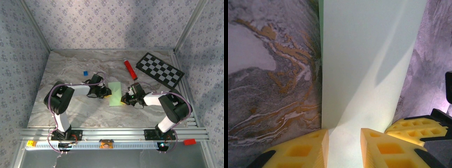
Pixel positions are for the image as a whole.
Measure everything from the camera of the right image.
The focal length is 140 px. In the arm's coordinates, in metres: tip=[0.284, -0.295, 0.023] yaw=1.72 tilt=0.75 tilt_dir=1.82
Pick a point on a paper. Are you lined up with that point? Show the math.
Paper: pixel (368, 63)
Going straight down, the gripper lands at: (336, 130)
Error right in the picture: about 0.030 m
Error up in the picture: about 0.044 m
Picture right, in the arm's axes = (cos(yaw), sin(yaw)) = (cos(1.72), sin(1.72)) = (-0.149, 0.989)
Picture up, in the arm's axes = (-sin(yaw), cos(yaw)) = (-0.989, -0.149)
Move = error right * picture right + error up * picture up = 0.030 * (-0.149, 0.989) + 0.044 * (-0.989, -0.149) = (-0.048, 0.023) m
Target = tip + move = (0.284, -0.295) + (-0.048, 0.023) = (0.236, -0.272) m
Length of the move = sqrt((-0.048)^2 + 0.023^2) = 0.053 m
Lined up (within 0.02 m)? 0.053 >= 0.02, so no
